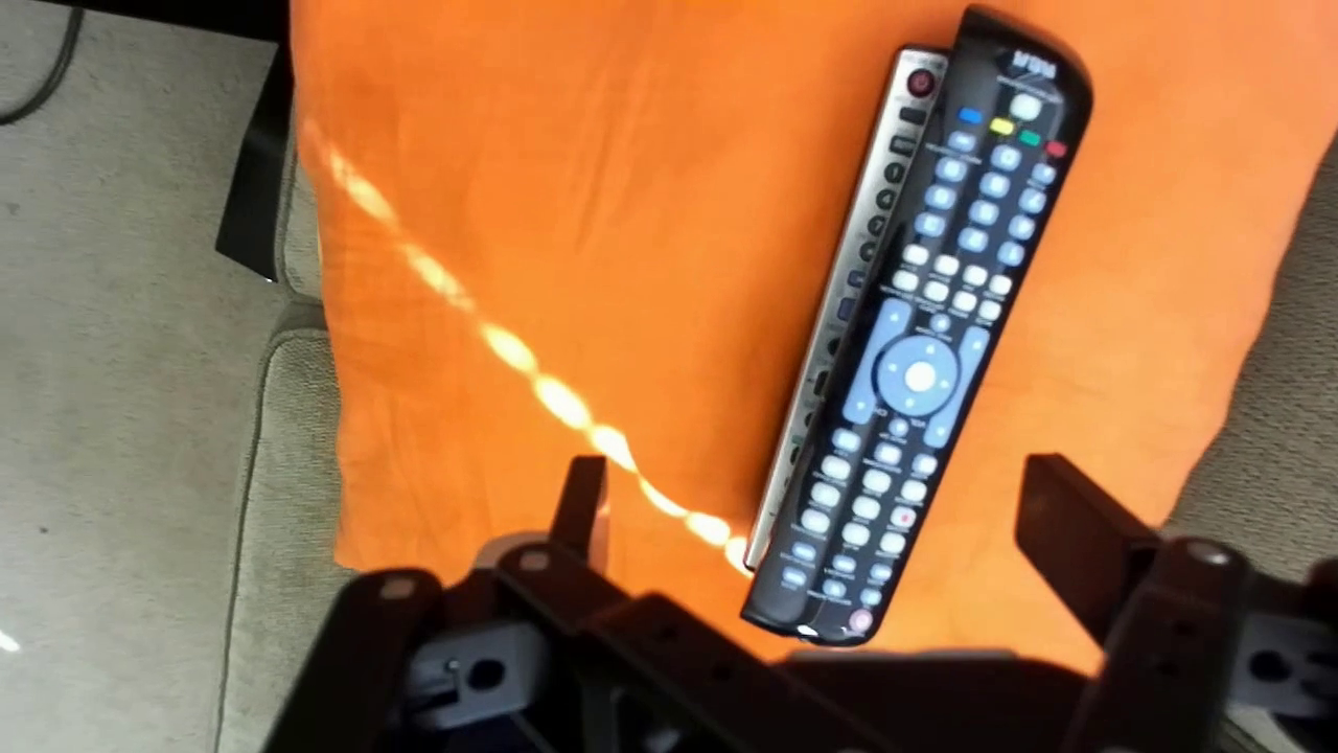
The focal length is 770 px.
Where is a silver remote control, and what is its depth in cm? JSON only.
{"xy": [922, 64], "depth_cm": 23.7}
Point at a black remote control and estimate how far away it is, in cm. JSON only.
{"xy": [1010, 113], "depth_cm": 22.2}
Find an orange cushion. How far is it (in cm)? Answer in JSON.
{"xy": [582, 158], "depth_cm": 25.9}
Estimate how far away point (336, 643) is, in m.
0.097
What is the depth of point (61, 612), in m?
1.156
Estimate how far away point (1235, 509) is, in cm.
37.6
